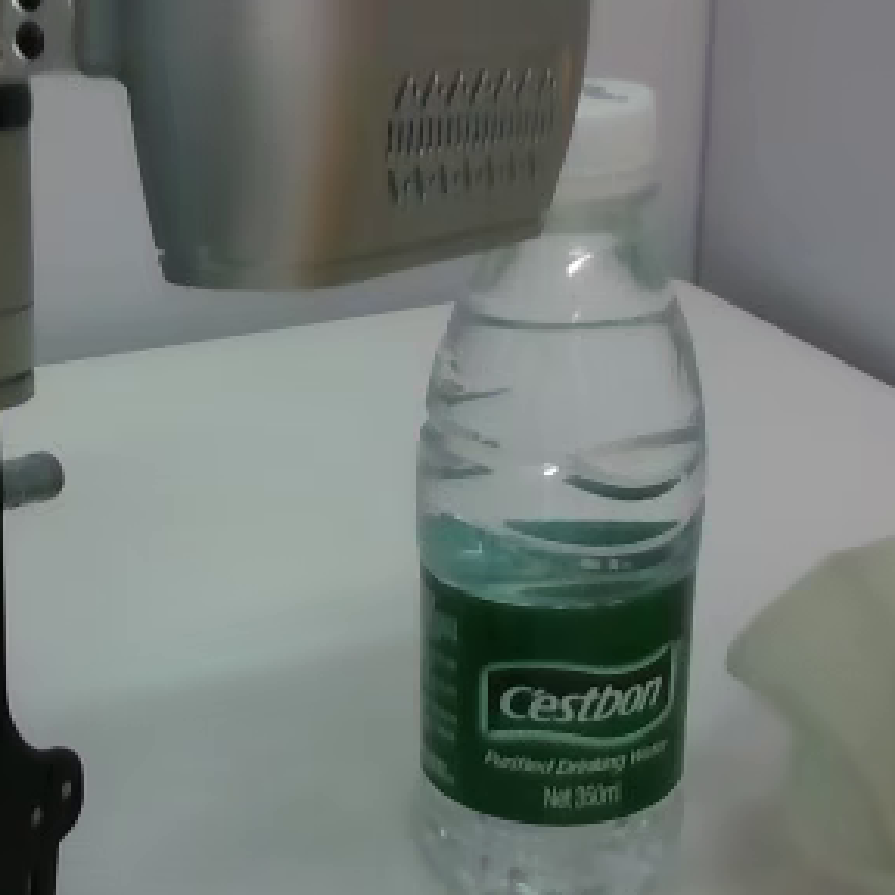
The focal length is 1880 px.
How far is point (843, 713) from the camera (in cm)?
42.5
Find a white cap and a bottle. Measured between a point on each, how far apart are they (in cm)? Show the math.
White cap: pixel (610, 163), depth ≈ 35.6 cm
Bottle: pixel (560, 439), depth ≈ 37.5 cm
Offset in the image plane ≈ 5.0 cm
Depth offset = 37.5 − 35.6 = 1.9 cm
Straight-line distance = √(offset in the image plane² + depth offset²) = √(5.0² + 1.9²) = 5.3 cm
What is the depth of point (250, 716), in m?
0.521
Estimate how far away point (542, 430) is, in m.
0.375
